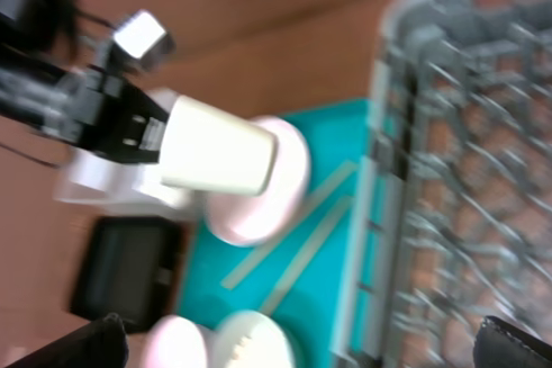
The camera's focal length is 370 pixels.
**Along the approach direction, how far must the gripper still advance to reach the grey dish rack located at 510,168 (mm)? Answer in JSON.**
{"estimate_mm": 244}

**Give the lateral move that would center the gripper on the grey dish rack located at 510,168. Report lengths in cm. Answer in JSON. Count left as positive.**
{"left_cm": -19.2}

